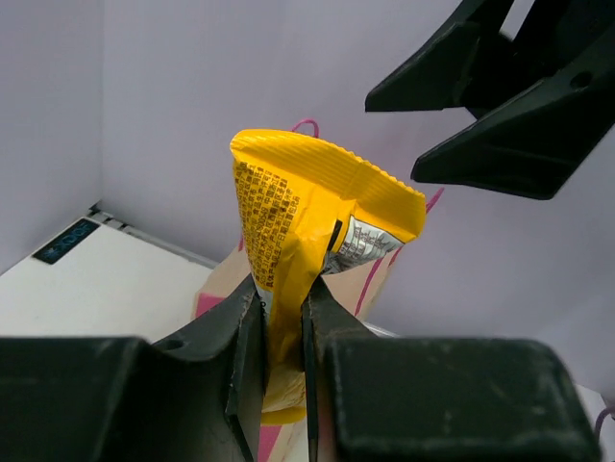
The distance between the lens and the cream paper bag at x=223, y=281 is 27 cm.
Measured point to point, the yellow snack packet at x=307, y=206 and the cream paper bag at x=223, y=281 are 17 cm apart.
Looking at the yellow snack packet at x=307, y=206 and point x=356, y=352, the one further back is the yellow snack packet at x=307, y=206.
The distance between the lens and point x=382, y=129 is 51 cm.
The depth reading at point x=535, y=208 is 52 cm.
